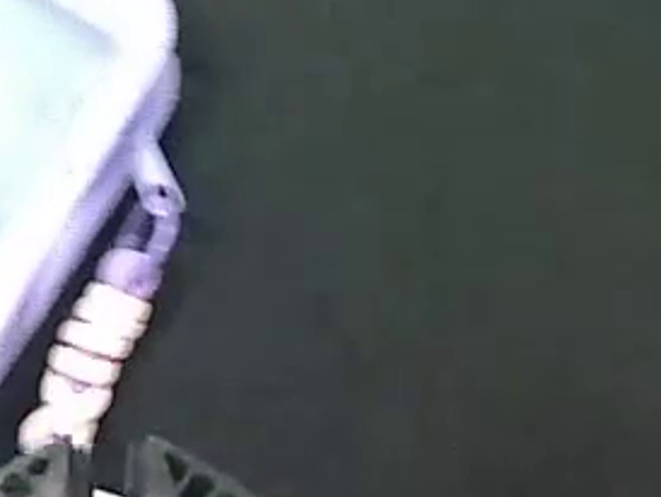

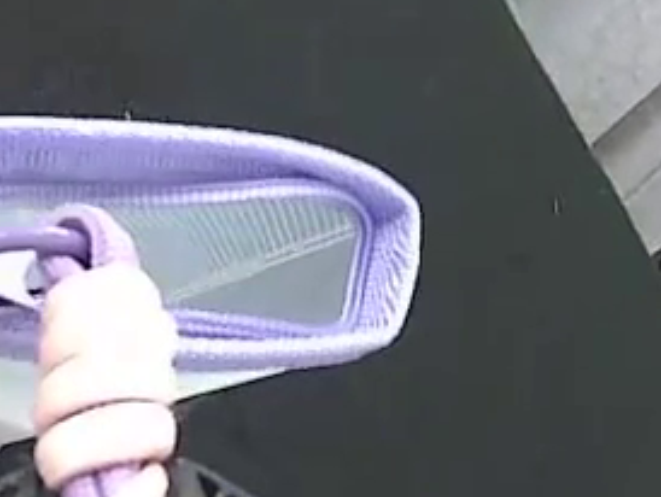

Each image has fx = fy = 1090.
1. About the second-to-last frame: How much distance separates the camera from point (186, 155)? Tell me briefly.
Roughly 0.299 meters.
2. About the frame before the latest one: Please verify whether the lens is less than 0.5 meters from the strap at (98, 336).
Yes
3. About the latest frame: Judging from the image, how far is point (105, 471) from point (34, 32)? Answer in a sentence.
The distance is about 0.321 meters.
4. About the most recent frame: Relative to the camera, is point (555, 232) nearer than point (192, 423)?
No
